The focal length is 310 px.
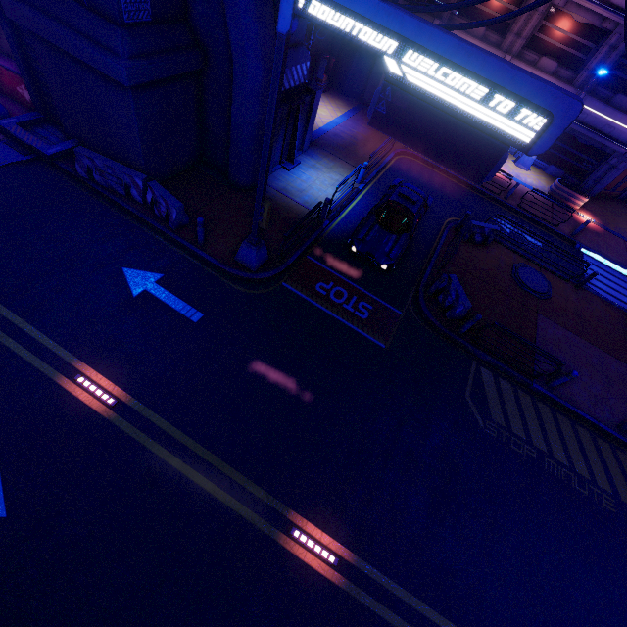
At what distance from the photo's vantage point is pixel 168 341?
28.6 feet

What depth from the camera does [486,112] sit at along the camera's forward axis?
5.27 meters

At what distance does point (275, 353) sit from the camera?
30.7 ft

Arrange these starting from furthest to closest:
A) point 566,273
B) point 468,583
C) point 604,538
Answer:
point 566,273
point 604,538
point 468,583

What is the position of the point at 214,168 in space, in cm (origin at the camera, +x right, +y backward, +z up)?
(-418, -1318, 608)

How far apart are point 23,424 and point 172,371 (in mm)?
3114

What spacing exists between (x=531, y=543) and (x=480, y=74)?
10757 millimetres

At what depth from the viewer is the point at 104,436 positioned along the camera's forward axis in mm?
7086

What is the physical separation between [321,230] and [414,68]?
762 cm

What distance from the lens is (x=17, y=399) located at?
7051 mm

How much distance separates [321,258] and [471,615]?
35.3 feet

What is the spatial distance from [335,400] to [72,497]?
626 cm

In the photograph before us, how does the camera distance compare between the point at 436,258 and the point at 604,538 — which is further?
the point at 436,258

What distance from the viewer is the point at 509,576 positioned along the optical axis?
7633mm

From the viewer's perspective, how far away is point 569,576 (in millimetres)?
7988

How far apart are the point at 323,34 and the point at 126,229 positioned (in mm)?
17556

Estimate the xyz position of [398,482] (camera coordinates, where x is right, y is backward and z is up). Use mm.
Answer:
(2213, -8188, -4414)

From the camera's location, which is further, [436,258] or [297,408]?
[436,258]

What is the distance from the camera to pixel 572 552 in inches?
329

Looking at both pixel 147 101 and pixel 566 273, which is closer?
pixel 147 101

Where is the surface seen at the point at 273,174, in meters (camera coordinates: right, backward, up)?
(-1.78, -14.09, 6.23)

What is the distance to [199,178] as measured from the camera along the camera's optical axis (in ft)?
41.4

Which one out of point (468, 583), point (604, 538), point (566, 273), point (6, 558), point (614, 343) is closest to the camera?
point (6, 558)
